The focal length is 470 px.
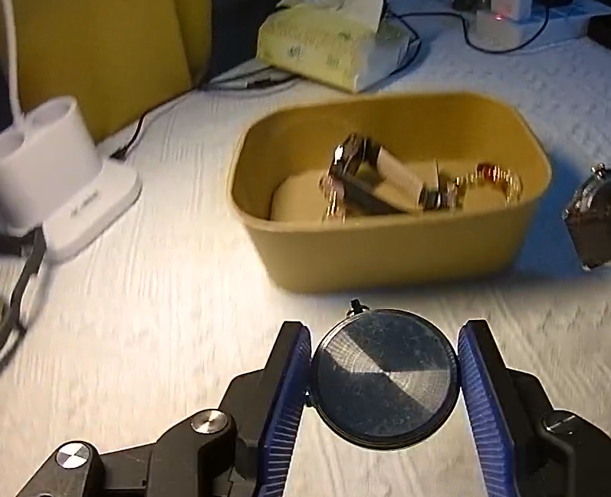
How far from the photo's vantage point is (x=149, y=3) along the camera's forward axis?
0.36 meters

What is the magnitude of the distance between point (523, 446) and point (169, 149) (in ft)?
1.20

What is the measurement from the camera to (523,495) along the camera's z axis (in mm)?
63

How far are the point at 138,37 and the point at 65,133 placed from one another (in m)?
0.12

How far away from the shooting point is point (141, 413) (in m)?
0.21

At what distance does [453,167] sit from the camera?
0.30m

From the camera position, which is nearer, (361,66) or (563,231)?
(563,231)

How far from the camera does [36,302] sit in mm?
274

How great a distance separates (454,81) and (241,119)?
194 millimetres

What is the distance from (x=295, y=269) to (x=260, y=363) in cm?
5.0

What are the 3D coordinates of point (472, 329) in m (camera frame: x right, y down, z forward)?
(0.040, 0.020, 0.109)

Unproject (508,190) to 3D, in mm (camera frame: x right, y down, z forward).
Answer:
(122, -34, 265)

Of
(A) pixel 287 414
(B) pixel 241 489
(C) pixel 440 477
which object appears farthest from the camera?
(C) pixel 440 477

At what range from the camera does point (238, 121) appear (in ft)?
1.30

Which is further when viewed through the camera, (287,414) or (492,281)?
(492,281)

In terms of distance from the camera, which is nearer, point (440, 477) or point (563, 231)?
point (440, 477)

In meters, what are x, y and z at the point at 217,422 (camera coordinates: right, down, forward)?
(-0.017, 0.032, 0.084)

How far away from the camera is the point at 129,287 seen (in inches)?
10.79

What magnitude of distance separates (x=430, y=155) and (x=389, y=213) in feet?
0.23

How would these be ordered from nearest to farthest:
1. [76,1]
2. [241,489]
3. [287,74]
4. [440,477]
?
1. [241,489]
2. [440,477]
3. [76,1]
4. [287,74]

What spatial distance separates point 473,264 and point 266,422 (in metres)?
0.17

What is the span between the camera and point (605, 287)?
218mm

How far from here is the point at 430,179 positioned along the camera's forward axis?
29.1 centimetres
